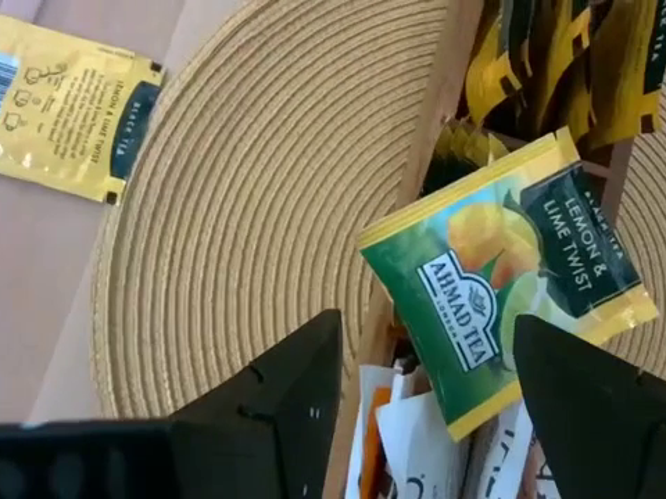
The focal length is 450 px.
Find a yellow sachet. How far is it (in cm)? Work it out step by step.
Pixel: (52, 106)
Edge pixels: (31, 180), (72, 36)
Size in pixels = √((72 − 31)² + (180 − 36)²) = 150 px
Real size ≈ 6.3 cm
Distance = focal length × real size / size in pixels = 450 × 6.3 / 150 = 18.9 cm
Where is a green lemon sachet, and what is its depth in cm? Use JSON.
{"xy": [509, 301], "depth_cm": 12.8}
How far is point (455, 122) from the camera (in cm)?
16.0
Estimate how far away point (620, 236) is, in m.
0.225
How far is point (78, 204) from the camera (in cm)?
18.8
